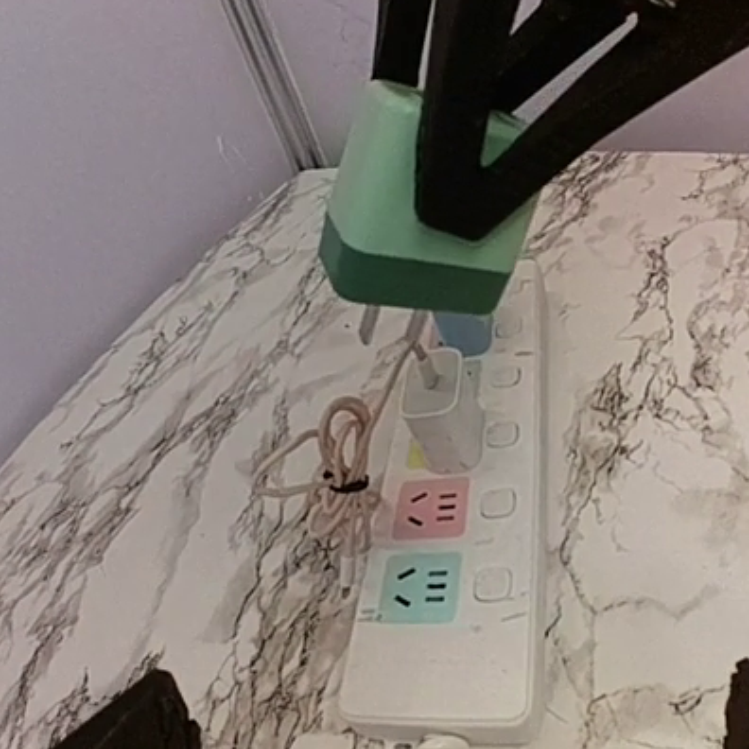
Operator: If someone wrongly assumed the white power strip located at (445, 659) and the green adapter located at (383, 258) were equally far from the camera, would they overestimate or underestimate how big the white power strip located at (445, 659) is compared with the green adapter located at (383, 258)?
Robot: underestimate
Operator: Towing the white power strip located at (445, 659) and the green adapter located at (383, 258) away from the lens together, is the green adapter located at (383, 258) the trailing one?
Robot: yes
